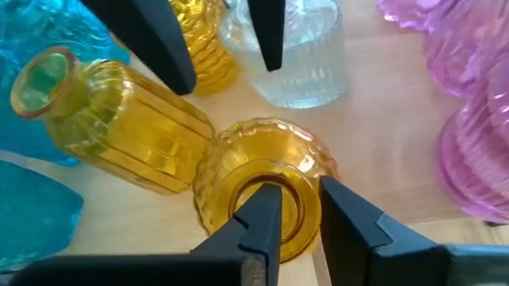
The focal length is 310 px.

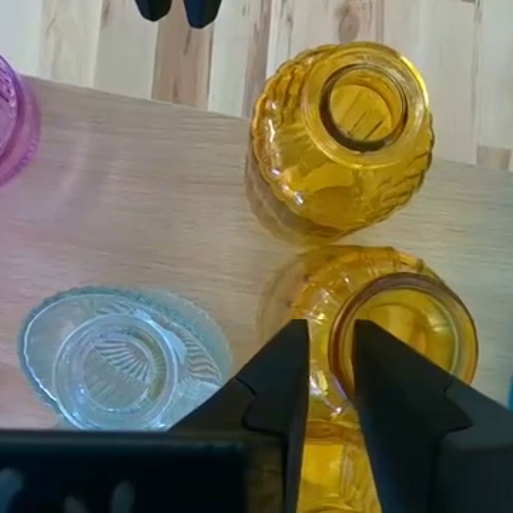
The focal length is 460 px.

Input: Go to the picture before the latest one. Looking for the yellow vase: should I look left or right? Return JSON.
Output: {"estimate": "left"}
